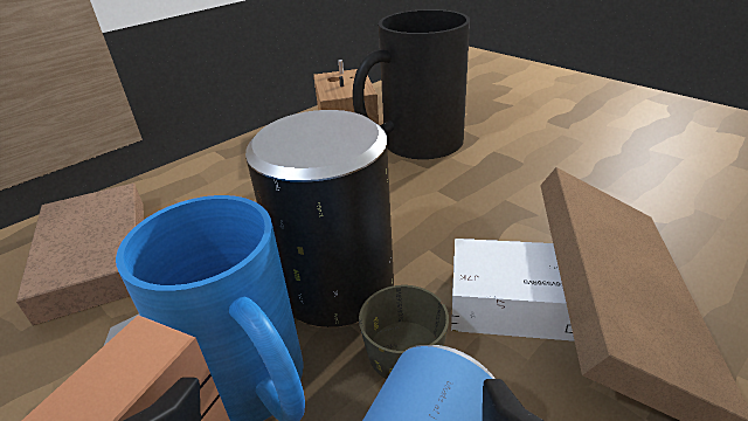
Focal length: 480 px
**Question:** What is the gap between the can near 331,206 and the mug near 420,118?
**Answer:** 12.1 centimetres.

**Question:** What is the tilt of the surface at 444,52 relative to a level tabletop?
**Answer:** 90 deg.

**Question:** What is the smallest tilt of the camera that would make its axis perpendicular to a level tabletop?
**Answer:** 55 deg.

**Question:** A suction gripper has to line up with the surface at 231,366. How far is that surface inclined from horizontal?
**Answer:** 90 deg.

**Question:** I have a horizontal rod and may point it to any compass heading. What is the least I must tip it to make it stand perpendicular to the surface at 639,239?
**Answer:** 61 deg.

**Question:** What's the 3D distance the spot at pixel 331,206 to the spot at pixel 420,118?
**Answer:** 21.3 centimetres.

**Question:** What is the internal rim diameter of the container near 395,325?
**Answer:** 4.4 centimetres.

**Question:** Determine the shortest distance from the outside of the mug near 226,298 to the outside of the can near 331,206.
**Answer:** 0.9 centimetres.

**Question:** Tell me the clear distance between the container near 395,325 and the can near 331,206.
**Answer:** 0.6 centimetres.

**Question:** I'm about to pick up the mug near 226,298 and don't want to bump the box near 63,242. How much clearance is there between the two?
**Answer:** 7.2 centimetres.

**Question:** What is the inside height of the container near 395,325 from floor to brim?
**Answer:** 2.6 centimetres.

